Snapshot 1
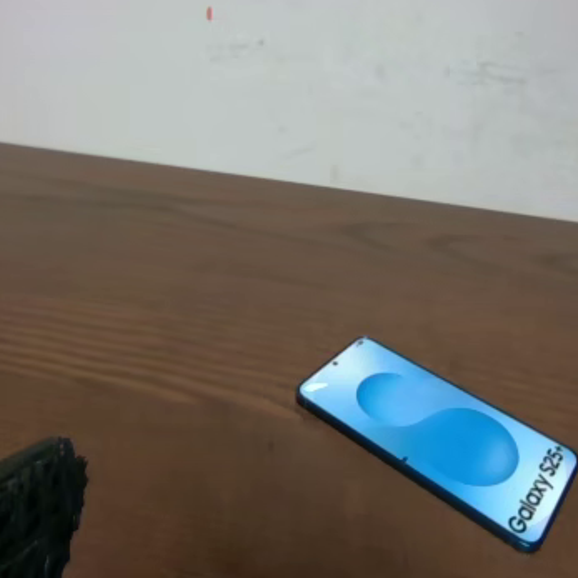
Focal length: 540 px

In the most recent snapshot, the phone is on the right.
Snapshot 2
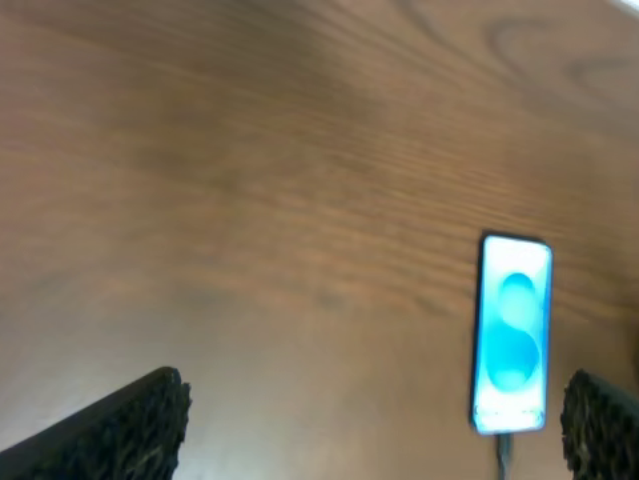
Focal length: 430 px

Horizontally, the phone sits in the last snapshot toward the right.
